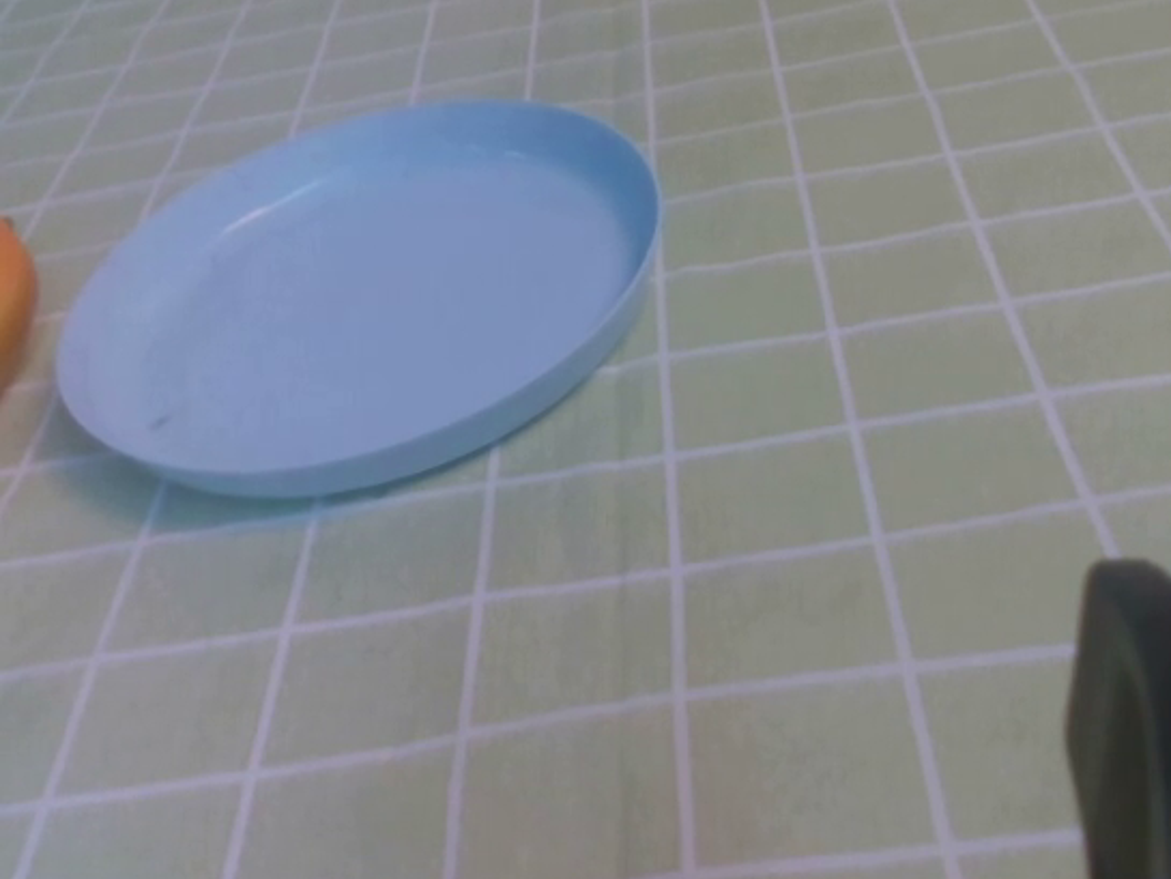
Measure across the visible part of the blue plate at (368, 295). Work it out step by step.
Real size ~ 18.0 cm
Edge pixels: (60, 399), (658, 210)
Size in pixels = sqrt((658 - 60)**2 + (399 - 210)**2) = 627 px
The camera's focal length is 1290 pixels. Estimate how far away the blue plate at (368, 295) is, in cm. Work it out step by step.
Distance from the camera = focal length * real size / size in pixels = 1290 * 18.0 / 627 = 37.0 cm
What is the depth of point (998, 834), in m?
0.25
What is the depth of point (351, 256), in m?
0.42
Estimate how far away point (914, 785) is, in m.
0.26
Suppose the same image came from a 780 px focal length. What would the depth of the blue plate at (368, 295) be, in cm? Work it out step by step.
Distance from the camera = focal length * real size / size in pixels = 780 * 18.0 / 627 = 22.4 cm
